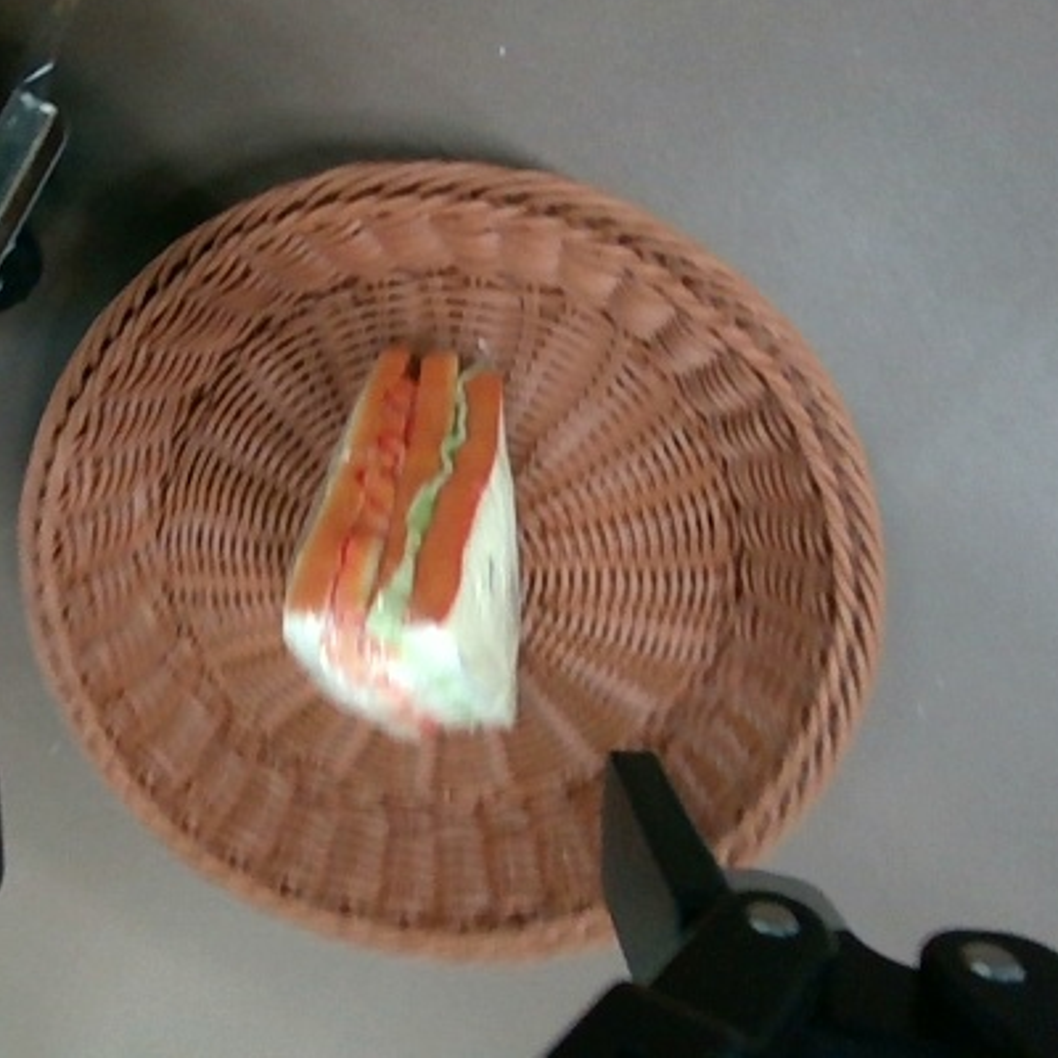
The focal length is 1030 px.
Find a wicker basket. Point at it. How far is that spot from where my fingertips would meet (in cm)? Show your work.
Where the fingertips would meet: pixel (309, 765), depth: about 16.3 cm
Wicker basket: pixel (736, 453), depth: about 35.4 cm
Forward = object depth - fingertip depth = 35.4 - 16.3 = 19.1 cm
Right of the fingertips: about 13.3 cm
Down from the fingertips: about -4.7 cm
Straight-line distance = sqrt(forward^2 + right^2 + down^2) = sqrt(19.1^2 + 13.3^2 + (-4.7)^2) = 23.7 cm
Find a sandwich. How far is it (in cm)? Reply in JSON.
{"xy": [411, 543], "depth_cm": 28.3}
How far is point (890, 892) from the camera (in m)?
0.420
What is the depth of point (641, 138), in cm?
35.0
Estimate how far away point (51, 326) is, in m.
0.399
